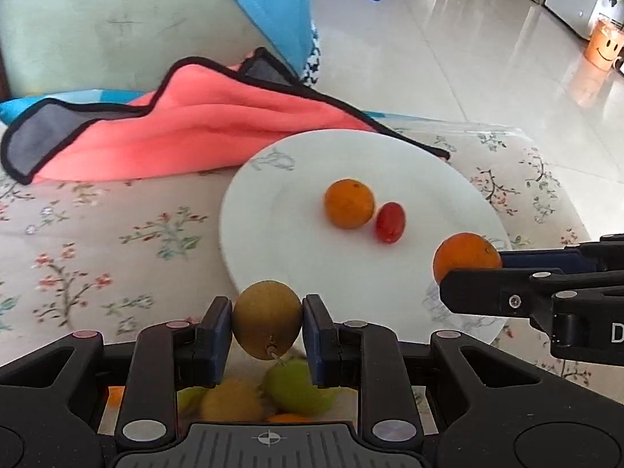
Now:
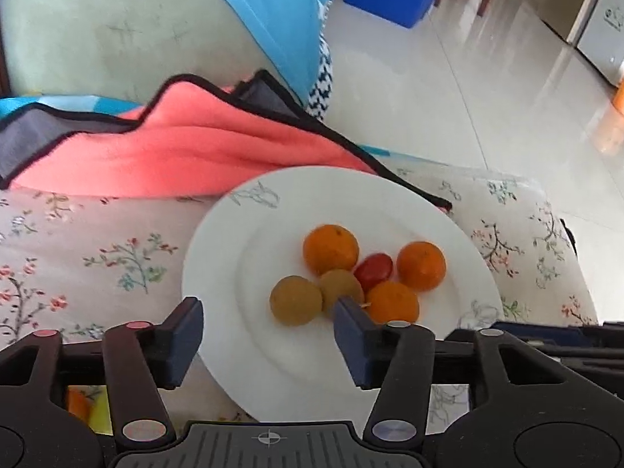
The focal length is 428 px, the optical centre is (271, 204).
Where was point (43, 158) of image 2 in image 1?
[64, 148]
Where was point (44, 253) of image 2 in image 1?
[80, 237]
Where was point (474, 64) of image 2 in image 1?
[445, 30]
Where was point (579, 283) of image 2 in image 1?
[574, 217]
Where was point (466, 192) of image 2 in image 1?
[460, 144]
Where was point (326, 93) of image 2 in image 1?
[315, 66]
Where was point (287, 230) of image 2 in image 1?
[306, 190]
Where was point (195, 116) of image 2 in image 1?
[204, 95]
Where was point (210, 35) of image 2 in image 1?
[208, 19]
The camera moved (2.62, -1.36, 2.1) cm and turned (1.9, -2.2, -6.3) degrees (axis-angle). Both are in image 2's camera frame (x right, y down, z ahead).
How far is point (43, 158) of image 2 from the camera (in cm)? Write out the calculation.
Match in image 1: (64, 148)
Lens distortion: too large to triangulate
Depth ~ 25.5 cm
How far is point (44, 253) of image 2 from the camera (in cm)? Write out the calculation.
Match in image 1: (80, 237)
Lens distortion: too large to triangulate
Depth ~ 24.2 cm
